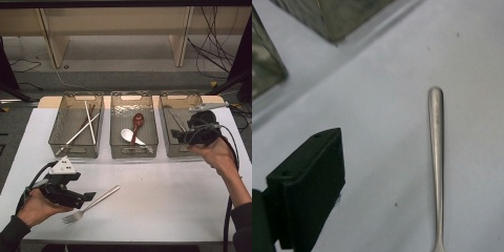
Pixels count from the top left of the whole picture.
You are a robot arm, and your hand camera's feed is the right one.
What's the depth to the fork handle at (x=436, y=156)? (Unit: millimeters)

The fork handle at (x=436, y=156) lies at roughly 183 millimeters from the camera.

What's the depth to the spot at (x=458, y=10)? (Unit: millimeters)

The spot at (x=458, y=10) lies at roughly 258 millimeters from the camera.

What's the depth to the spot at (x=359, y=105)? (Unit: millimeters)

The spot at (x=359, y=105) lies at roughly 208 millimeters from the camera.

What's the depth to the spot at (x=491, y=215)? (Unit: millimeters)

The spot at (x=491, y=215) lies at roughly 164 millimeters from the camera.

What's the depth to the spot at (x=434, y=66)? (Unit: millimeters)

The spot at (x=434, y=66) lies at roughly 224 millimeters from the camera.

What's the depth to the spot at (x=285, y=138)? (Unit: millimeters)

The spot at (x=285, y=138) lies at roughly 197 millimeters from the camera.

